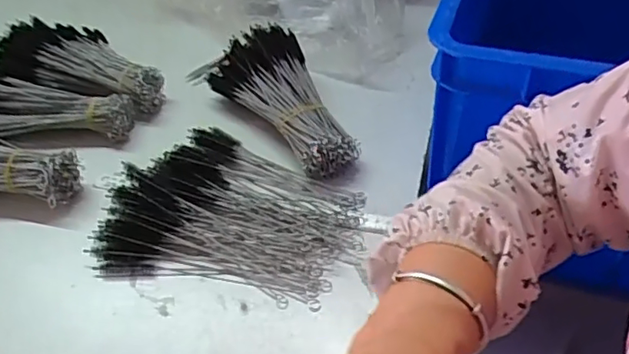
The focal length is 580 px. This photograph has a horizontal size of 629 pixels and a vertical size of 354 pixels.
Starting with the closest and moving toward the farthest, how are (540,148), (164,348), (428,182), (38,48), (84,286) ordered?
(540,148), (164,348), (84,286), (428,182), (38,48)

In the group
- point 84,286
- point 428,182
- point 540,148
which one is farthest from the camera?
point 428,182

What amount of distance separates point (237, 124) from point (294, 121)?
0.289 ft

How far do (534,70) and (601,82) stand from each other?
95mm

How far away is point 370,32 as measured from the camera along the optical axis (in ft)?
2.205

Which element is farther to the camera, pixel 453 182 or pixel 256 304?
pixel 256 304

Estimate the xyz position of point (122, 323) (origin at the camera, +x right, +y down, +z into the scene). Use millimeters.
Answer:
(-154, 118, 463)

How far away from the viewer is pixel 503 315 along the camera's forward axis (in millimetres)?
308

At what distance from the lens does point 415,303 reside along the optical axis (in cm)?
28.1

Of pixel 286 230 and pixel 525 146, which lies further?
pixel 286 230

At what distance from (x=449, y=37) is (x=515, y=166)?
14.3cm

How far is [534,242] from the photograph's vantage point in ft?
1.069

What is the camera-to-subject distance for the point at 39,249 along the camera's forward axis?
0.520 m

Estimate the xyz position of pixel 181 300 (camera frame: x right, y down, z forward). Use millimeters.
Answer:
(-110, 102, 477)

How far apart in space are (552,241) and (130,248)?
1.125ft

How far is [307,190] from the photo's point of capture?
0.550m

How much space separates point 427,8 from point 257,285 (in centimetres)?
48.8

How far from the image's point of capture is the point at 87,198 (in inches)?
22.68

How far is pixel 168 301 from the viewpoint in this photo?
0.476 m

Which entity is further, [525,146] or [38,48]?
[38,48]

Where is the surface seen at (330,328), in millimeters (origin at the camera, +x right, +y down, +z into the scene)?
(12, 117, 448)

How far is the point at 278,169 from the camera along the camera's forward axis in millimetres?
569

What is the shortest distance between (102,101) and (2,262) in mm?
198
